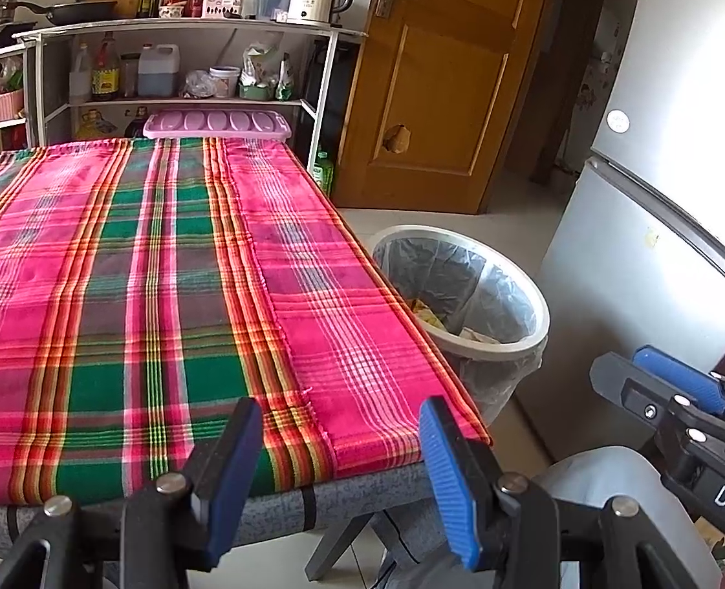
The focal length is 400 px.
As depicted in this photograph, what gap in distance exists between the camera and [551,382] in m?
0.835

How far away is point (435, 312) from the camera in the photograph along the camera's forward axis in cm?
62.0

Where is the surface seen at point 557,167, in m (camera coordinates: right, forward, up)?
(1.634, 2.922, 1.057)

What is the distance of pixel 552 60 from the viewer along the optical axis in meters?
2.306

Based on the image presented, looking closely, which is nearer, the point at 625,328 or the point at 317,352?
the point at 317,352

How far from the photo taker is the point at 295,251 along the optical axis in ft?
1.178

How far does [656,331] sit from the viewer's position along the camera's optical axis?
0.572 metres

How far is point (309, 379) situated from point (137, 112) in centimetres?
158.9

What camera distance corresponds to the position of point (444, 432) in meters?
0.099

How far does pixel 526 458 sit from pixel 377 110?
1273 millimetres

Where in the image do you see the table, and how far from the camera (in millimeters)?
[279, 511], 178 millimeters

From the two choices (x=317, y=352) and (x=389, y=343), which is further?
(x=389, y=343)

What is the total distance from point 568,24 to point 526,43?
1.402m

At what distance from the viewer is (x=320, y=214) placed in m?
0.424

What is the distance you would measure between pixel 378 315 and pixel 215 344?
4.97 inches

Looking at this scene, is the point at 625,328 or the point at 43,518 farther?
the point at 625,328

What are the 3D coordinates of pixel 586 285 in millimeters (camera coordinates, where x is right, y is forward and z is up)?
(472, 744, 21)

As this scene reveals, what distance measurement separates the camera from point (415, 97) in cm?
142.0
